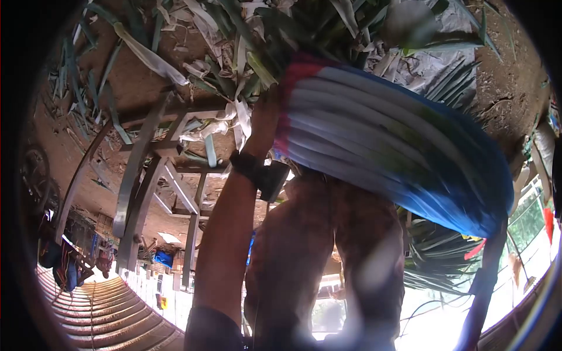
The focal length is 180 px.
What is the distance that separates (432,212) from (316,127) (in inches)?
12.50

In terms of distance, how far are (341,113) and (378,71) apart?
216mm

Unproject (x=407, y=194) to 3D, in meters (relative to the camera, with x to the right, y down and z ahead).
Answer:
(0.240, 0.034, 0.322)

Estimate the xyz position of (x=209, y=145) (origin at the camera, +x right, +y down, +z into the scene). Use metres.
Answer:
(-0.287, -0.113, 0.559)

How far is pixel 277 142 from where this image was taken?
41.4cm

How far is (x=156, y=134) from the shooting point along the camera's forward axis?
451mm

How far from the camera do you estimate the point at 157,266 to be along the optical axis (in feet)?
9.777

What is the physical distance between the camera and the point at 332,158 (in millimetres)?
371

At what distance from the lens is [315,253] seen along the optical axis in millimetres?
349

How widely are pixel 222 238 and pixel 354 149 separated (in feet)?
0.929

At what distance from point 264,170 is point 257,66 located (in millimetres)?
249

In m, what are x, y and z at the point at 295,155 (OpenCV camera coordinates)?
(0.005, -0.053, 0.406)

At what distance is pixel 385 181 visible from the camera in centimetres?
33.8

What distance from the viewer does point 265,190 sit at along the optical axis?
29.2cm

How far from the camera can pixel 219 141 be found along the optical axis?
0.561 metres

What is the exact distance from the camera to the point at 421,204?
1.023ft

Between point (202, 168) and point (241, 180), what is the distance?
0.449 metres
